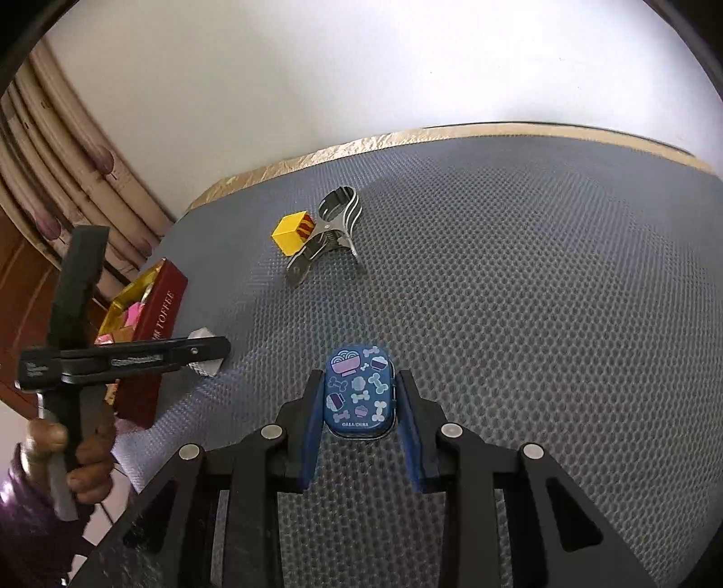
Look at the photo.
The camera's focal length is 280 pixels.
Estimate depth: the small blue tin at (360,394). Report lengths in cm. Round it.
11 cm
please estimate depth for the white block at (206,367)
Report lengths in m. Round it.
0.22 m
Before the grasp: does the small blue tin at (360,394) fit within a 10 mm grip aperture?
nope
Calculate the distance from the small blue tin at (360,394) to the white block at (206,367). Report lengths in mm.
182 mm
